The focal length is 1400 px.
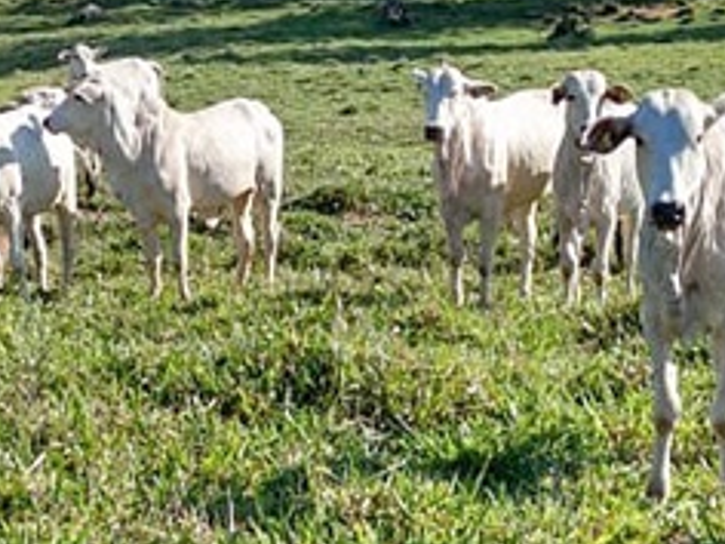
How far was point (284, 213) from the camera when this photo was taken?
1711 cm

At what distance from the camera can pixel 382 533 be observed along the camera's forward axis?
5832mm

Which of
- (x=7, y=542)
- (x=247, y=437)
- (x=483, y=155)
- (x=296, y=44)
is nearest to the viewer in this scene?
(x=7, y=542)

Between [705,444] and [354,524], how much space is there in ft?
8.07

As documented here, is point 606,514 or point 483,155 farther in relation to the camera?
point 483,155

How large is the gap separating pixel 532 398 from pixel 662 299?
3.16 ft

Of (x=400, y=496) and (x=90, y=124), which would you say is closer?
(x=400, y=496)

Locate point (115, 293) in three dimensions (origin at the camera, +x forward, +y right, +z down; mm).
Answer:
(12427, -2188, 186)

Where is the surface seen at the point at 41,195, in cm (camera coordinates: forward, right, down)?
(1342, -308, -74)

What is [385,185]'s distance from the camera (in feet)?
59.3

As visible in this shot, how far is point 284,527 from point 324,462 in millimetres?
986

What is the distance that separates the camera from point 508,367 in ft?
27.3

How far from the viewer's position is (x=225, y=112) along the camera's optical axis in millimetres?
14354

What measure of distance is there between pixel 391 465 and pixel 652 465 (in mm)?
1274

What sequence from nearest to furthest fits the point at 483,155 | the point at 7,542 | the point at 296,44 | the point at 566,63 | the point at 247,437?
the point at 7,542 → the point at 247,437 → the point at 483,155 → the point at 566,63 → the point at 296,44

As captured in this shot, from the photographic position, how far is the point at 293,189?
1834 cm

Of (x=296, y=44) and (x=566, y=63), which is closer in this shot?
(x=566, y=63)

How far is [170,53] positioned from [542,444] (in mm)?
32535

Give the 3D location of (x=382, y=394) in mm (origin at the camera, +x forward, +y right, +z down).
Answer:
(7734, 110, 671)

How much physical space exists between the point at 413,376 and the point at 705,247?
175 centimetres

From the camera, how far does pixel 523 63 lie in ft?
110

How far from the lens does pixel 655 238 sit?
24.4 ft

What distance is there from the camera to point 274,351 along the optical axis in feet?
27.0
